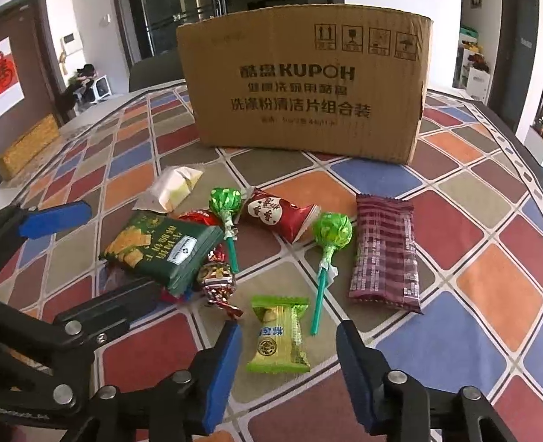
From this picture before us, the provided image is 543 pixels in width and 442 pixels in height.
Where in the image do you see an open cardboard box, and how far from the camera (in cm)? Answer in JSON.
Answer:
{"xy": [310, 85], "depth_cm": 21.0}

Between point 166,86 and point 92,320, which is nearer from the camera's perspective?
point 92,320

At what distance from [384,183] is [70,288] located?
292 millimetres

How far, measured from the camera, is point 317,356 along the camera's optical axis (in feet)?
0.40

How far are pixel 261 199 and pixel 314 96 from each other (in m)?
0.11

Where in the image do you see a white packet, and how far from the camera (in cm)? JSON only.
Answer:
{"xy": [174, 188], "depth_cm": 21.2}

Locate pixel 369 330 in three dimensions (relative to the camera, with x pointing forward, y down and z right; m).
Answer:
(0.127, 0.059, 0.053)

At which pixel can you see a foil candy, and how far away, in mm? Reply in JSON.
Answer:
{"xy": [218, 280], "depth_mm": 145}

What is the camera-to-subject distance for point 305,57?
0.19m

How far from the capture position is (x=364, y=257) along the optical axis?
154 mm

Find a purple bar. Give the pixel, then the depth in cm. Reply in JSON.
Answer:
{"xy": [385, 252], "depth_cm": 15.3}

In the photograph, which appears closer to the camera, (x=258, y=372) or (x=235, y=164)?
(x=258, y=372)

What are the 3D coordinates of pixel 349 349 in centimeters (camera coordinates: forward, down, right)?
(8.6, 4.7, 2.9)

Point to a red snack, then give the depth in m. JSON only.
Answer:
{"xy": [280, 213], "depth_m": 0.174}

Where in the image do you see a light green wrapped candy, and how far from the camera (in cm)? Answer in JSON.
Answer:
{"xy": [280, 333], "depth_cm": 12.0}

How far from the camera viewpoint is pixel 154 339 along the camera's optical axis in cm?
13.7

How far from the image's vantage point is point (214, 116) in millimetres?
265

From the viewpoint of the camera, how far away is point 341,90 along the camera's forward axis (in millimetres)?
204

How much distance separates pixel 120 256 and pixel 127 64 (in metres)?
2.15

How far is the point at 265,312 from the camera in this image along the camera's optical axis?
132 millimetres

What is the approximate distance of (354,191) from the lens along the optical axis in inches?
8.37

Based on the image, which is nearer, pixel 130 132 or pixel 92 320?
pixel 92 320

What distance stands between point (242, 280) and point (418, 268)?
0.12 metres
